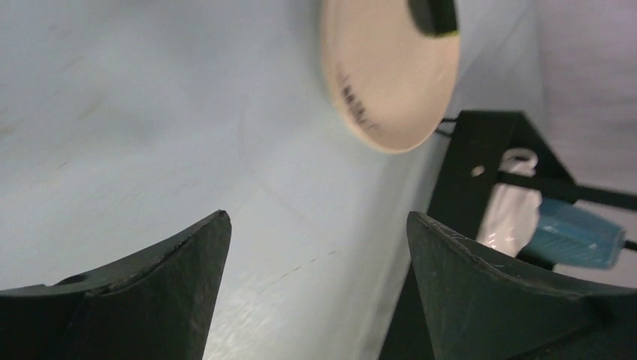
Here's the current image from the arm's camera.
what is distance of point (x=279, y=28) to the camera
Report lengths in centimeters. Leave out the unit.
19.3

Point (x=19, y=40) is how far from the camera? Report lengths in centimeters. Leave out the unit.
12.7

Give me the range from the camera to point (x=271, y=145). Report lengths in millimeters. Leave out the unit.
207

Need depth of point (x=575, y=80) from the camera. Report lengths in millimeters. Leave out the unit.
435

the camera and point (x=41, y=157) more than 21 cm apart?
no

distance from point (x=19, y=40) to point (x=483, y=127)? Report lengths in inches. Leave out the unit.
11.7

